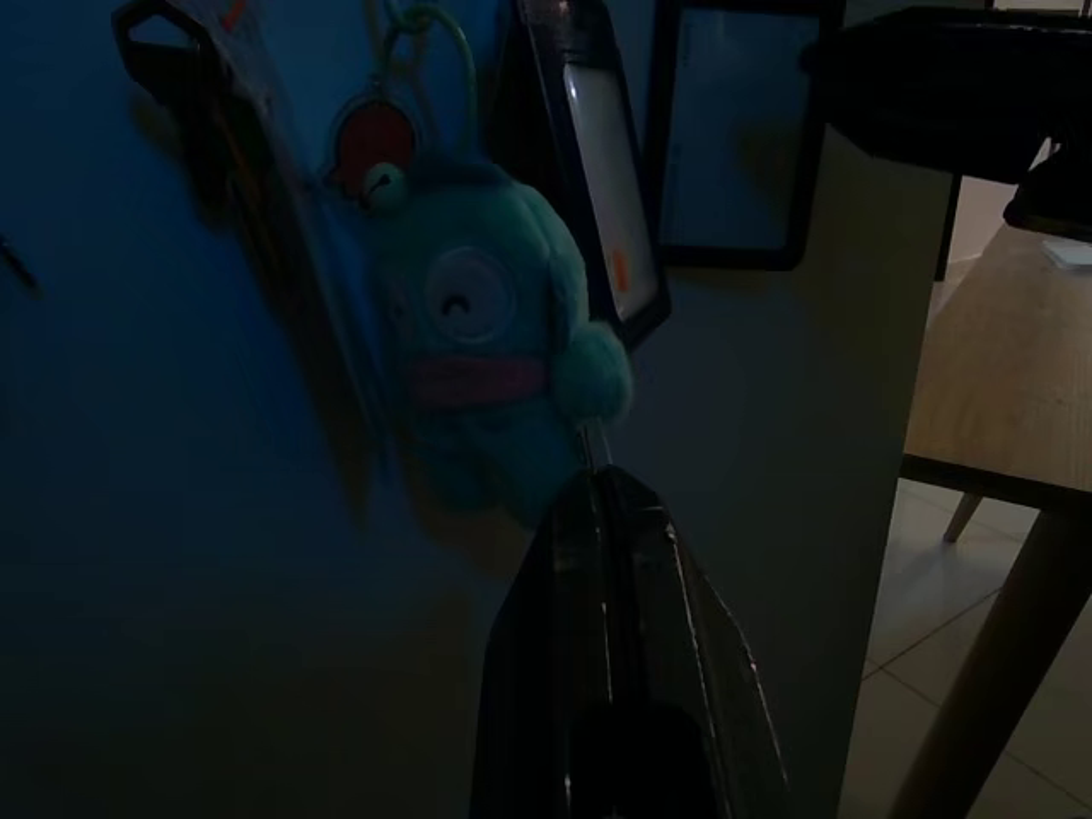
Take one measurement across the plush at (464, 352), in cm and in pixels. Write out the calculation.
Actual size ~ 5.7 cm
Edge pixels: (396, 384), (587, 297)
Size in the image = sqrt((587 - 396)**2 + (384 - 297)**2) = 210 px
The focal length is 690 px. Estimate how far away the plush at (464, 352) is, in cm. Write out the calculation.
Distance = focal length * actual size / size in the image = 690 * 5.7 / 210 = 18.7 cm
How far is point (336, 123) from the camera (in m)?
0.183
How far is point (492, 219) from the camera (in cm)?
16.8
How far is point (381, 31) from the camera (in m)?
0.183
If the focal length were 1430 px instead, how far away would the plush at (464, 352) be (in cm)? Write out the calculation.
Distance = focal length * actual size / size in the image = 1430 * 5.7 / 210 = 38.8 cm
